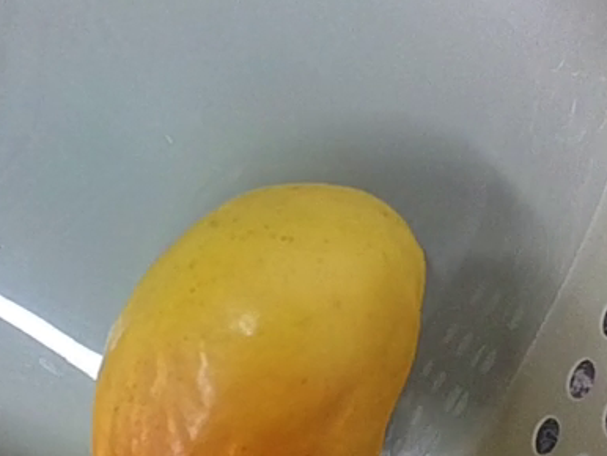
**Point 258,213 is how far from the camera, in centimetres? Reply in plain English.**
Along the camera's viewing axis, point 258,213 is 8.1 cm out.

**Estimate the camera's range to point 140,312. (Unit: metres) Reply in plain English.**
Measured from the camera, point 140,312 is 0.077 m away.

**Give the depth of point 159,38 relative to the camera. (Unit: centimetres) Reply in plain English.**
The z-distance from the camera to point 159,38 is 10.7 cm.

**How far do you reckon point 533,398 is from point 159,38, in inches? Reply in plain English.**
Measured point to point, point 533,398 and point 159,38 are 4.6 in apart.

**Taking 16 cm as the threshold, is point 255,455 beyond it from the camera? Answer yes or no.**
No.

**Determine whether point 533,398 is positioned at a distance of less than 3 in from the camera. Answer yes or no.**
No.

